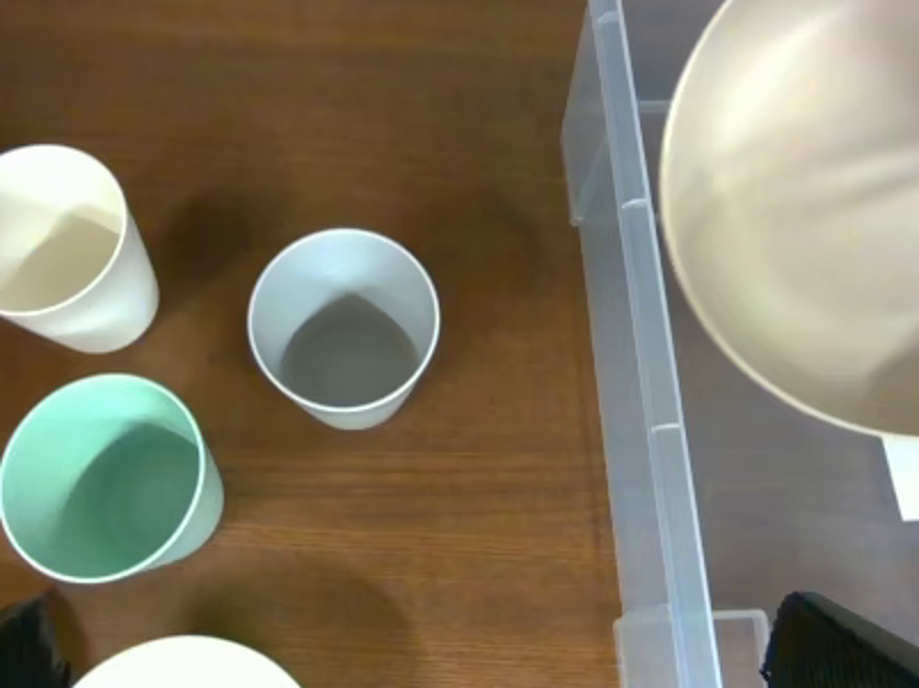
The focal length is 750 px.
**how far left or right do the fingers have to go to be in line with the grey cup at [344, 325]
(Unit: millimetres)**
40 mm left.

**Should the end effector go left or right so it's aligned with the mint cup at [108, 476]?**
Left.

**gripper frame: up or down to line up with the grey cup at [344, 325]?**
Down.

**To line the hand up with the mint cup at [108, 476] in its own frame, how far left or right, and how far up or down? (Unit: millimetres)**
147 mm left; 123 mm down.

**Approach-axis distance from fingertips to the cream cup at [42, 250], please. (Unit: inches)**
About 10.7 in.

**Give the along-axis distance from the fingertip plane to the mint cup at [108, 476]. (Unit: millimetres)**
About 218 mm.

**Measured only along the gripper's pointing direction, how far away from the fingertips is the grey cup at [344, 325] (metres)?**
About 0.278 m.

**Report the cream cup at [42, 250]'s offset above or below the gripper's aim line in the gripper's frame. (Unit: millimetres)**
30 mm down.

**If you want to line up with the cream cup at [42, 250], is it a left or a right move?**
Left.

